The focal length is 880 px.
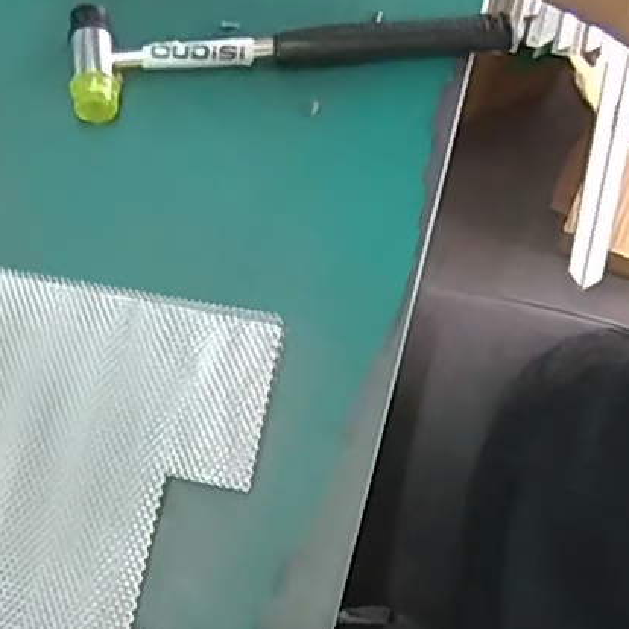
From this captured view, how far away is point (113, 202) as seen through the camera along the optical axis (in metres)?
0.474

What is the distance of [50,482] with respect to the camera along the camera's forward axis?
0.426 metres

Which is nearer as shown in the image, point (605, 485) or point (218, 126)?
point (605, 485)

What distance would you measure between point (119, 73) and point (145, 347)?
0.153 metres

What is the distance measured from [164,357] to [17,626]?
0.147m

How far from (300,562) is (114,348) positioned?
143 mm

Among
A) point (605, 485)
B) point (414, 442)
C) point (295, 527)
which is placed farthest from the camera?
point (414, 442)

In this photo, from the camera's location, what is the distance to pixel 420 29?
19.55 inches

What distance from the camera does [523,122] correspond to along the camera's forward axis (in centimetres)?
125.1

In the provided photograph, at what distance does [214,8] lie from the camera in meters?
0.516

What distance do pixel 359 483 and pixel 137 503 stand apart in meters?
0.110

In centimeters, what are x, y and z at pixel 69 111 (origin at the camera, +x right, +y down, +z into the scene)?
(-13.7, -11.3, 48.6)

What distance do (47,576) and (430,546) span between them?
255 millimetres

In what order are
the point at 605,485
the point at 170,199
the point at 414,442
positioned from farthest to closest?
the point at 414,442, the point at 170,199, the point at 605,485

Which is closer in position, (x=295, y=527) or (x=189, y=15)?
(x=295, y=527)

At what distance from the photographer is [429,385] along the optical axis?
1.868 ft

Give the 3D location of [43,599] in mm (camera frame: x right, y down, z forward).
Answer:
(-129, 135, 401)

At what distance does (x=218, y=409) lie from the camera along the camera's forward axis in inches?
16.97

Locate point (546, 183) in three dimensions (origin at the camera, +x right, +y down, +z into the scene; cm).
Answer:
(32.5, -18.4, 128.0)

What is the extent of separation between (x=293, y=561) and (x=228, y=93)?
25.2 cm

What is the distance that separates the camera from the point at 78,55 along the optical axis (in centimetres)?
47.4

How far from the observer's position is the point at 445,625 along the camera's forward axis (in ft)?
1.857

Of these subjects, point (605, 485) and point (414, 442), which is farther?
point (414, 442)
